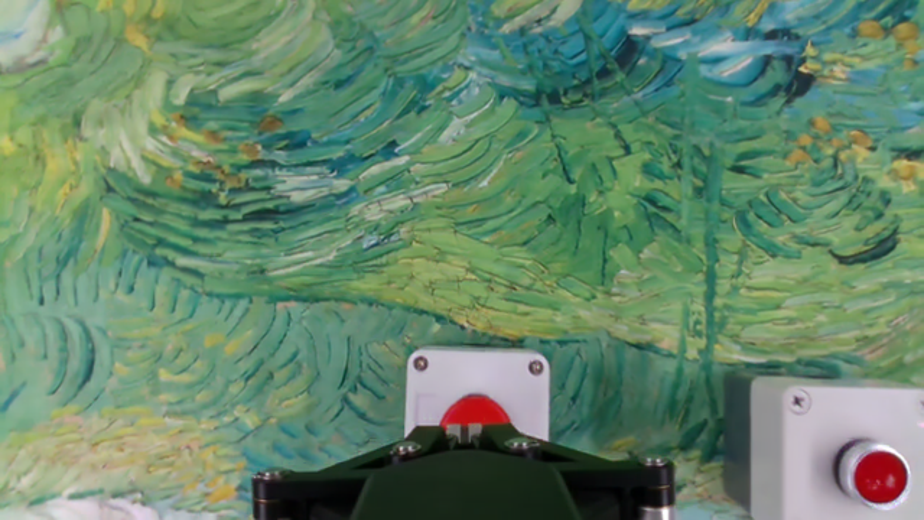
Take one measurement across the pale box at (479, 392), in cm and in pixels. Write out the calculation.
True span ≈ 7.1 cm
Edge pixels: (406, 391), (549, 393)
Span in pixels = √((549 − 406)² + (393 − 391)²) = 143 px
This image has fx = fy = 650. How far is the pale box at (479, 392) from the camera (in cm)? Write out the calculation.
Distance = focal length × true span / span in pixels = 650 × 7.1 / 143 = 32.3 cm
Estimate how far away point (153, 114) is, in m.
0.406
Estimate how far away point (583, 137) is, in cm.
39.8
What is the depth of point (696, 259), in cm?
39.2
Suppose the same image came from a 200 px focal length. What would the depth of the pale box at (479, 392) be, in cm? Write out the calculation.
Distance = focal length × true span / span in pixels = 200 × 7.1 / 143 = 9.9 cm
